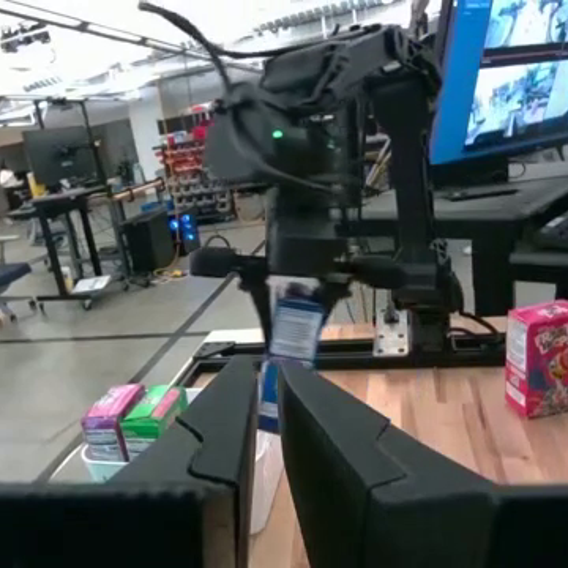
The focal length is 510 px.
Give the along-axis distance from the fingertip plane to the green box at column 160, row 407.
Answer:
Approx. 319 millimetres.
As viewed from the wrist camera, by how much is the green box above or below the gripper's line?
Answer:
Down by 216 millimetres.
